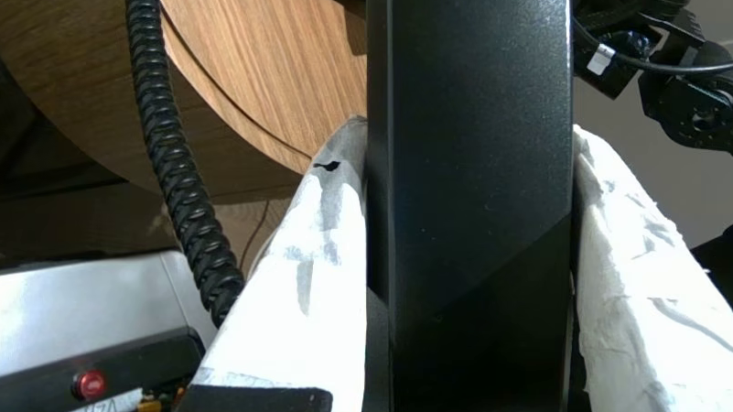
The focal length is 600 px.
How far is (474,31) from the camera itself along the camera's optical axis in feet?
0.303

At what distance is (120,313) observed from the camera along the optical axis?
2.297ft

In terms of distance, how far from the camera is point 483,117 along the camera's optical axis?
95 millimetres

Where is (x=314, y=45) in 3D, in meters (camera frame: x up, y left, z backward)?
(0.123, 0.040, -0.454)

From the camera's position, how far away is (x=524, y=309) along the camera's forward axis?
0.097 m

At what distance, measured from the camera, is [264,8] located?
0.414 metres

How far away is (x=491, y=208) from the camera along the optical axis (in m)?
0.097

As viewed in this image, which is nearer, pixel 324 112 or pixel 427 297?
pixel 427 297

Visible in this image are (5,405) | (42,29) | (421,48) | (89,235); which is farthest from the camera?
(89,235)

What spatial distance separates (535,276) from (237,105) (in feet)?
1.040

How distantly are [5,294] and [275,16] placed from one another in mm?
405

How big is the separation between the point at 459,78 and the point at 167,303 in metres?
0.723

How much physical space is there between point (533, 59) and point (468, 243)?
1.23 inches

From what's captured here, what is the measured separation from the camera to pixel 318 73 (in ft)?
1.499

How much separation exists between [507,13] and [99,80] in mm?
357

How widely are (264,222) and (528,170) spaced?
3.802ft

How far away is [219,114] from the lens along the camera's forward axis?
0.369 meters

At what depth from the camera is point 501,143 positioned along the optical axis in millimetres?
96

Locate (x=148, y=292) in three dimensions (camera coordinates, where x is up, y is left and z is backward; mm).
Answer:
(-102, 257, -734)

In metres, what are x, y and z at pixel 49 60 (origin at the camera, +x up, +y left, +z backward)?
(0.096, 0.208, -0.401)

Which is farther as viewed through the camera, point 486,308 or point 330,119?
point 330,119

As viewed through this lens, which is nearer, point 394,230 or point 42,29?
point 394,230

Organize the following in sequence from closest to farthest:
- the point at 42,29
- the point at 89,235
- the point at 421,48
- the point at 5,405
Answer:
the point at 421,48 → the point at 42,29 → the point at 5,405 → the point at 89,235
